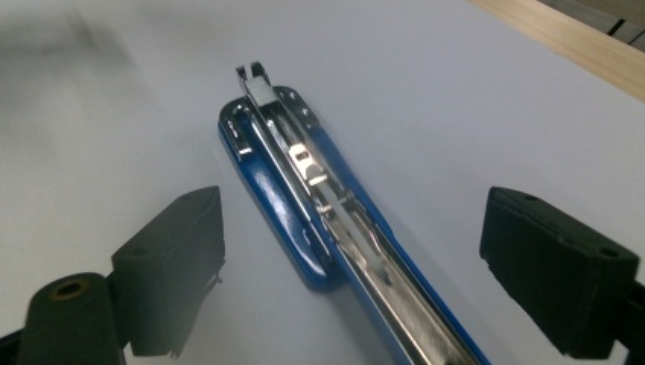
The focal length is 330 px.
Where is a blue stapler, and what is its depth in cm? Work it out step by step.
Location: (321, 212)
Endpoints: (296, 262), (374, 207)
Span in the image = √((374 - 296)² + (262 - 207)²) = 95 px
Real span ≈ 4.5 cm
Depth = focal length × real span / span in the image = 330 × 4.5 / 95 = 15.6 cm
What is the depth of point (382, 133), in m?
0.21
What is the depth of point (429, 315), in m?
0.12
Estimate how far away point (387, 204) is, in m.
0.18
